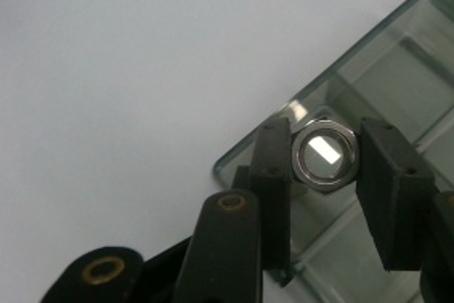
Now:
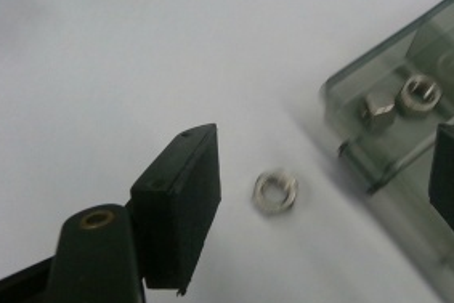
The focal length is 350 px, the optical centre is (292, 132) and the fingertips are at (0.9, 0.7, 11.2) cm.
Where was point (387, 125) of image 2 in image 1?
[303, 192]
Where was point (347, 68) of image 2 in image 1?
[236, 147]
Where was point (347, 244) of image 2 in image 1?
out of view
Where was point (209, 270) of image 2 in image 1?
out of view
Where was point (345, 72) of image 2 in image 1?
[234, 153]
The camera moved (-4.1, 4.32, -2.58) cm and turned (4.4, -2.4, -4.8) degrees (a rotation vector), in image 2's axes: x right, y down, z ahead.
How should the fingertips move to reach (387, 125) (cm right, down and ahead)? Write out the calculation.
Same point in image 1: (303, 192)
Lens distortion: small
With the camera's turn undone = (303, 192) rotated by (-4.4, 2.4, 4.8) degrees = (312, 222)
Shift in y = 222 − 125 = 97 px
Pixels from centre = 222 − 132 = 90 px
Depth = (focal length × move down − pixels from centre × move ahead) / shift = (350 × 4.32 − 90 × (-2.58)) / 97 = (1512 − (-232.2)) / 97 = 1744.2 / 97 = 18.0 cm
Right of the camera = (x − centre x) × depth / focal length = (387 − 292) × 18.0 / 350 = 4.9 cm
Down from the camera = (y − centre y) × depth / focal length = (125 − 132) × 18.0 / 350 = -0.4 cm
From the fingertips = (right, down, depth) − fingertips = (4.9, -0.4, 18.0) − (0.9, 0.7, 11.2) = (4.0, -1.1, 6.8) cm
If I closed now, would that point be between the fingertips? no
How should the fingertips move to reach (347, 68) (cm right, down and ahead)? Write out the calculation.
Same point in image 1: (236, 147)
Lens distortion: small
With the camera's turn undone = (236, 147) rotated by (-4.4, 2.4, 4.8) degrees = (248, 170)
Shift in y = 170 − 68 = 102 px
Pixels from centre = 170 − 132 = 38 px
Depth = (focal length × move down − pixels from centre × move ahead) / shift = (350 × 4.32 − 38 × (-2.58)) / 102 = (1512 − (-98.04)) / 102 = 1610.04 / 102 = 15.8 cm
Right of the camera = (x − centre x) × depth / focal length = (347 − 292) × 15.8 / 350 = 2.5 cm
Down from the camera = (y − centre y) × depth / focal length = (68 − 132) × 15.8 / 350 = -2.9 cm
From the fingertips = (right, down, depth) − fingertips = (2.5, -2.9, 15.8) − (0.9, 0.7, 11.2) = (1.6, -3.6, 4.6) cm
If I closed now, would that point be between the fingertips? no
